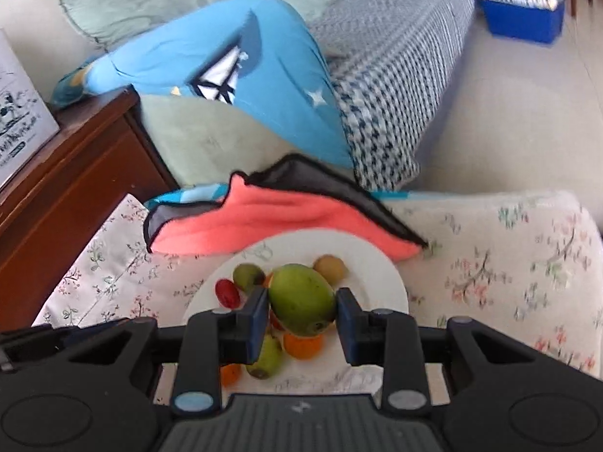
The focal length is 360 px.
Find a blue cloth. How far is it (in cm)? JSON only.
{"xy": [246, 53], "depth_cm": 35.0}
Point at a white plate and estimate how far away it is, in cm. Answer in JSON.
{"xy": [373, 279], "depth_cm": 29.2}
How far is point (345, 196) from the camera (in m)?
0.36
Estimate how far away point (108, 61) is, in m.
0.48
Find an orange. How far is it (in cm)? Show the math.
Pixel: (298, 347)
Opposite edges: (283, 345), (322, 348)
Span in pixels = sqrt((322 - 283)^2 + (348 - 345)^2) = 39 px
True span ≈ 2.9 cm
Depth = focal length * true span / span in pixels = 360 * 2.9 / 39 = 26.8 cm
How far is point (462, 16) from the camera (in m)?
1.04
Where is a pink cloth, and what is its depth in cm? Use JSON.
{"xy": [252, 213], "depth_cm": 38.7}
